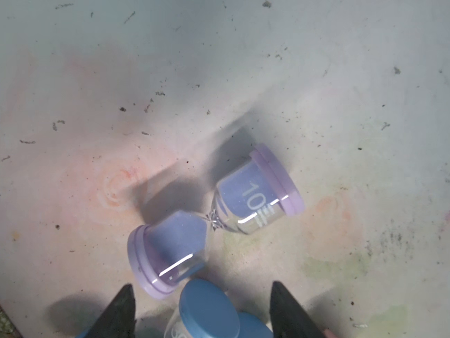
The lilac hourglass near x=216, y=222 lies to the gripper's right.
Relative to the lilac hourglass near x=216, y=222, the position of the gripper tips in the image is lower.
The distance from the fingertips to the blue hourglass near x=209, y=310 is 7.5 centimetres.
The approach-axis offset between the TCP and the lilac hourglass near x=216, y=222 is 5.8 centimetres.
